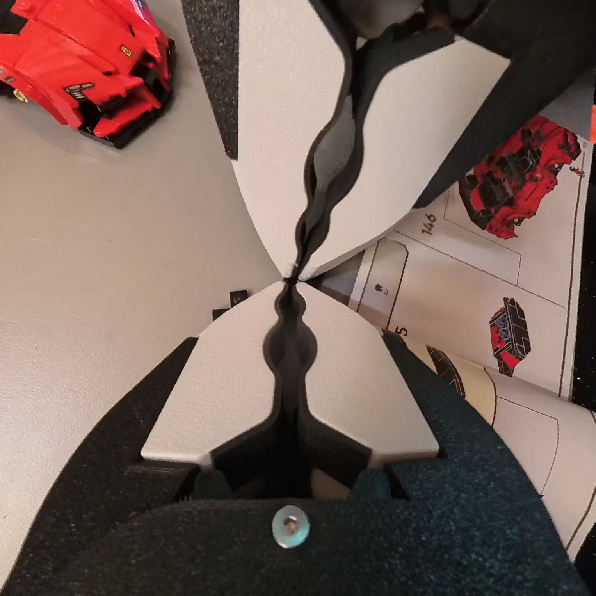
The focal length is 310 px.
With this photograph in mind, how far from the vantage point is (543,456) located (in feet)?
0.428

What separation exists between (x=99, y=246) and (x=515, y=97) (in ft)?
0.491

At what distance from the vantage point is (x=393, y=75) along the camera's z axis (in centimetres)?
7.8

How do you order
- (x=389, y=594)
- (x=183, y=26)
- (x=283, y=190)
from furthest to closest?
(x=183, y=26)
(x=283, y=190)
(x=389, y=594)

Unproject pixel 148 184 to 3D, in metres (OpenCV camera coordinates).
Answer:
(-0.068, -0.051, 0.143)

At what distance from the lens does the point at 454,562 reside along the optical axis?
0.045 metres

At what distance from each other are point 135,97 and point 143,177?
3.5cm

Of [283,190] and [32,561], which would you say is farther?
[283,190]

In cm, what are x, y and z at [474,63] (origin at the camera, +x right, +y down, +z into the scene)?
(4.0, -5.4, 7.5)

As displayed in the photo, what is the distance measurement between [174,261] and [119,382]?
0.055m

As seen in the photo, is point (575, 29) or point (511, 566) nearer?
point (511, 566)

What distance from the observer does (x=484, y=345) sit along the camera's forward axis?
160mm

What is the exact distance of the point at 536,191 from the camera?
194 millimetres

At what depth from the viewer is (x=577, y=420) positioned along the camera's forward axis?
139mm

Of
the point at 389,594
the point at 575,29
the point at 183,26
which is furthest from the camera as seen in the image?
the point at 183,26

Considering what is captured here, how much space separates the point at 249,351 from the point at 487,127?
0.285 feet

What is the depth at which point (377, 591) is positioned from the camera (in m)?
0.042

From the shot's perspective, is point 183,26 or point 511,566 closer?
point 511,566

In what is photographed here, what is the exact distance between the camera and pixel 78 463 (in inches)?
2.40

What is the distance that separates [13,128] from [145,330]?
0.104 metres

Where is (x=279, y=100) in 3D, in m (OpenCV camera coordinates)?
(-0.005, -0.051, 0.084)

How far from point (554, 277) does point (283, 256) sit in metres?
0.161

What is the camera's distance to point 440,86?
7.9 cm
